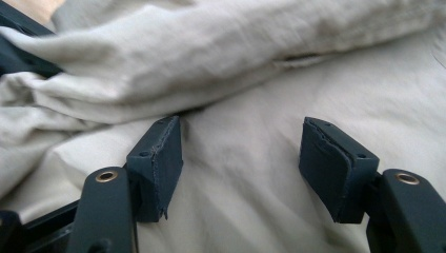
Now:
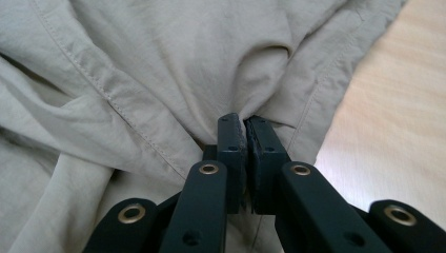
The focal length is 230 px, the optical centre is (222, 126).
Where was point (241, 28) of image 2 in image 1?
out of view
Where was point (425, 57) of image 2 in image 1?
out of view
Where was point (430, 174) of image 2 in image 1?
out of view
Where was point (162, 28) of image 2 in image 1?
out of view
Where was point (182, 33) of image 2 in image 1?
out of view
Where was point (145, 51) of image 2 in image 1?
out of view
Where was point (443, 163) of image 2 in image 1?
out of view
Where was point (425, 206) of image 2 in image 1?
out of view
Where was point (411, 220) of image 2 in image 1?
on the gripper
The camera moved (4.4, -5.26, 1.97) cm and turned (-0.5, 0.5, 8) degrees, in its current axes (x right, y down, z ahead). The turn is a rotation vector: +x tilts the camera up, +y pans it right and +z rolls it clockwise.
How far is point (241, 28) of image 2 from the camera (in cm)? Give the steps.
Same point in image 1: out of view, so can't triangulate
Estimated depth ~ 14.2 cm
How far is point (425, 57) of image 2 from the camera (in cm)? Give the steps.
Same point in image 1: out of view, so can't triangulate
Estimated depth ~ 13.4 cm
